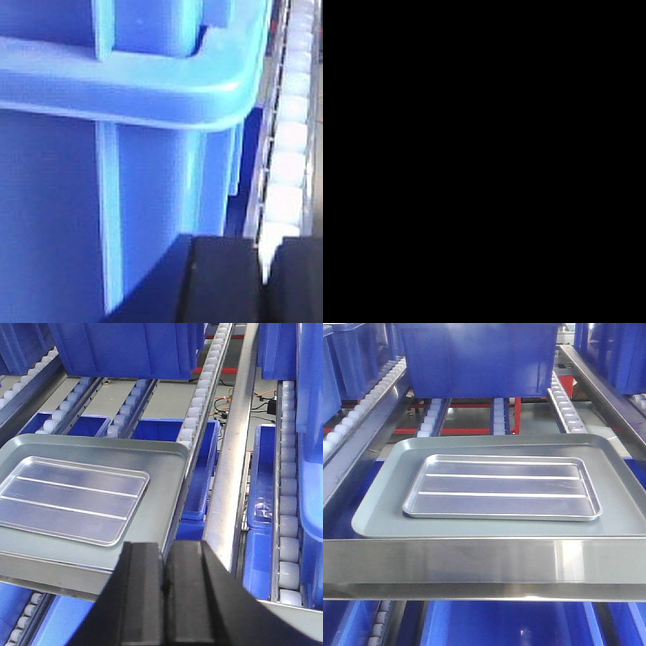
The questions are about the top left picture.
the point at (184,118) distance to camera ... 21.9 centimetres
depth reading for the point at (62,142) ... 24.6 centimetres
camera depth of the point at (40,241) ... 28.0 centimetres
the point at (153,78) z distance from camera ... 21.8 centimetres
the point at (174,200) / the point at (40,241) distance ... 5.6 centimetres
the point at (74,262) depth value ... 28.1 centimetres
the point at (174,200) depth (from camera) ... 25.8 centimetres
